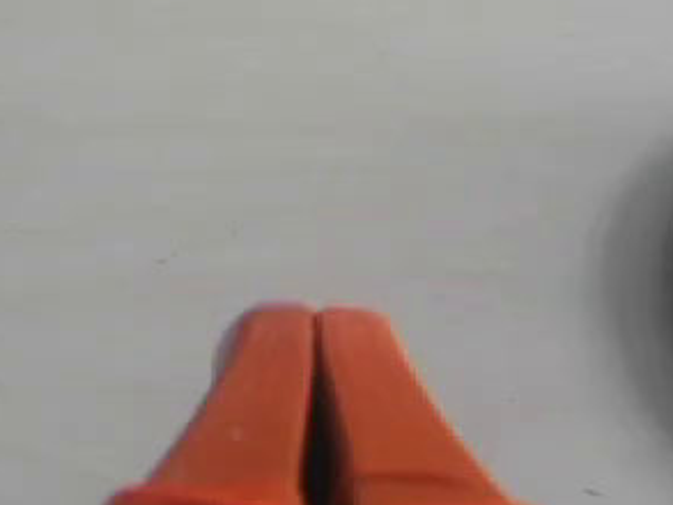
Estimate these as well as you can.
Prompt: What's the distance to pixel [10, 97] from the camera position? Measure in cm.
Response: approximately 43.8 cm

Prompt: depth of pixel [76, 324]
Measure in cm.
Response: approximately 35.3 cm

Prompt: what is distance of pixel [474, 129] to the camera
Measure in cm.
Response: approximately 44.1 cm

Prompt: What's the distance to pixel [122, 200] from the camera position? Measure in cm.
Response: approximately 39.6 cm

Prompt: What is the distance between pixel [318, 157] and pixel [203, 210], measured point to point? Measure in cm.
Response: approximately 5.2 cm

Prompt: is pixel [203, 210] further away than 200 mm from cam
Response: yes

